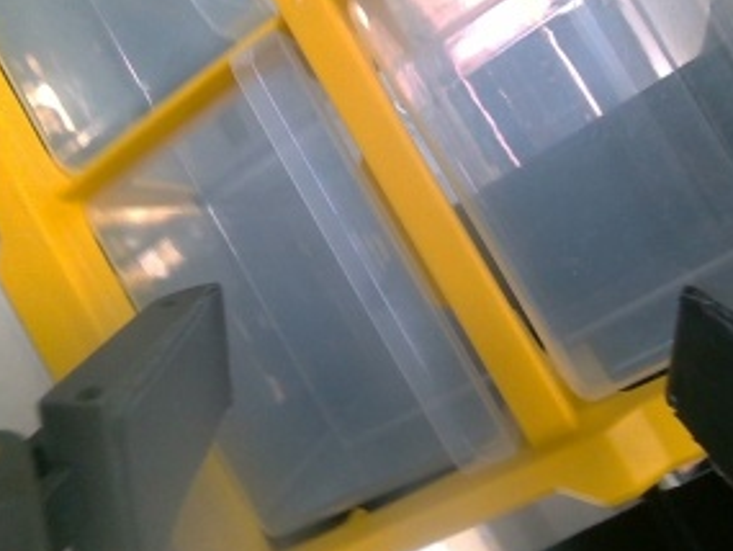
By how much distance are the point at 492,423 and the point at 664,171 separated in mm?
69

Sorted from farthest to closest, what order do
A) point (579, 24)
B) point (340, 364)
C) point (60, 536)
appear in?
1. point (340, 364)
2. point (579, 24)
3. point (60, 536)

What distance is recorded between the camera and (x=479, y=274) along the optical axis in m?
0.127

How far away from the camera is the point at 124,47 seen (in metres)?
0.159

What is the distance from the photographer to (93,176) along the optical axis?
160 millimetres

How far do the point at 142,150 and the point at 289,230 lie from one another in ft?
0.156

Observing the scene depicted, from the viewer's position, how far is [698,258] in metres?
0.119

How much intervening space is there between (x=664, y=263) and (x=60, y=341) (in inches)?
6.09

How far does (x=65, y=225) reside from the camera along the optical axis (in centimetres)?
15.9

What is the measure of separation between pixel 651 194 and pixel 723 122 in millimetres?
21

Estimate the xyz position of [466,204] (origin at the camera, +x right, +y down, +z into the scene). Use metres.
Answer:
(0.024, -0.017, 0.133)

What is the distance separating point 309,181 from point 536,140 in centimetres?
5.4

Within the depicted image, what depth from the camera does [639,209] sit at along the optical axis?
0.123 metres

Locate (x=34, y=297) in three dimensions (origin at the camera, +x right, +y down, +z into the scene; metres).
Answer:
(-0.090, 0.006, 0.156)

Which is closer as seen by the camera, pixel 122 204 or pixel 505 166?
pixel 505 166

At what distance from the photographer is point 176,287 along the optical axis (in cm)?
16.1

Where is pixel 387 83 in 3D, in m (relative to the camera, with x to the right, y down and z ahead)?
(0.005, -0.046, 0.135)

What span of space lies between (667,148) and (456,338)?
6.4 centimetres

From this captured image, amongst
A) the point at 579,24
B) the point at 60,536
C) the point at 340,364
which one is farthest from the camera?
the point at 340,364

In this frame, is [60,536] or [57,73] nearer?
[60,536]

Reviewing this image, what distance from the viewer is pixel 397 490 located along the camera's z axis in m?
0.143

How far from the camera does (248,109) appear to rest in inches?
5.77

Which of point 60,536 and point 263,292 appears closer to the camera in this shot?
point 60,536
